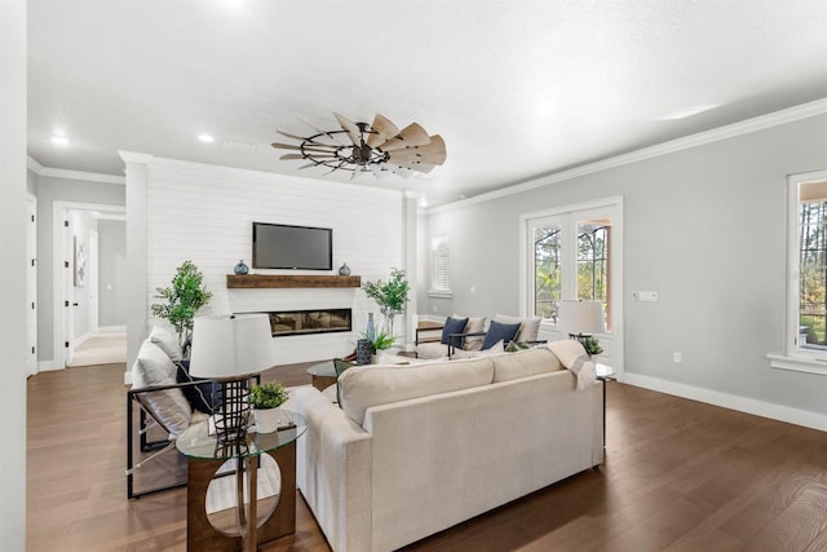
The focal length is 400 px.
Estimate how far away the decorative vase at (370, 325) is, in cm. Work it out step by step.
Edge pixels: (370, 312), (370, 341)
Real size ≈ 32.3 cm
Size in pixels = 341 − 312 = 29 px
Distance = focal length × real size ÷ size in pixels = 400 × 32.3 ÷ 29 = 445.5 cm
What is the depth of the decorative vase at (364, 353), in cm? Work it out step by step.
Edge pixels: (364, 338), (365, 365)
Real size ≈ 26.3 cm
Size in pixels = √((365 − 364)² + (365 − 338)²) = 27 px
Distance = focal length × real size ÷ size in pixels = 400 × 26.3 ÷ 27 = 389.6 cm
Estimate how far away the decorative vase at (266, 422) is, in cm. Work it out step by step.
Edge pixels: (253, 420), (278, 420)
Real size ≈ 12.2 cm
Size in pixels = 278 − 253 = 25 px
Distance = focal length × real size ÷ size in pixels = 400 × 12.2 ÷ 25 = 195.2 cm
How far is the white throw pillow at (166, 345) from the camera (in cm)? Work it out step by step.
Edge pixels: (151, 329), (182, 356)
Real size ≈ 36.8 cm
Size in pixels = √((182 − 151)² + (356 − 329)²) = 41 px
Distance = focal length × real size ÷ size in pixels = 400 × 36.8 ÷ 41 = 359.0 cm
